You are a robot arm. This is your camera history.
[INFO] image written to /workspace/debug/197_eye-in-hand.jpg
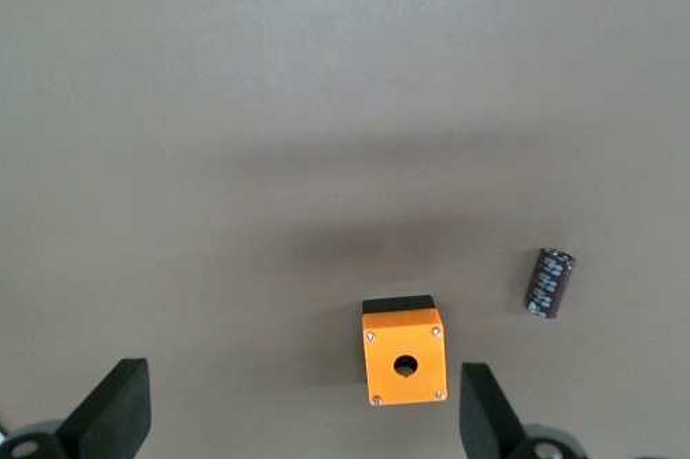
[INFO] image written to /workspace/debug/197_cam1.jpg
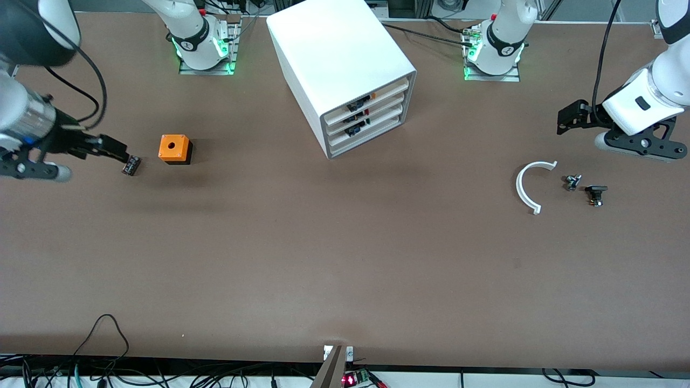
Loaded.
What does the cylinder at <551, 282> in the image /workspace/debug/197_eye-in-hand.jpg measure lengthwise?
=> 67 mm
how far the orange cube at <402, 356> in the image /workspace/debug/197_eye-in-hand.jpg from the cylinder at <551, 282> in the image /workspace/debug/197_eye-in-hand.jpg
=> 157 mm
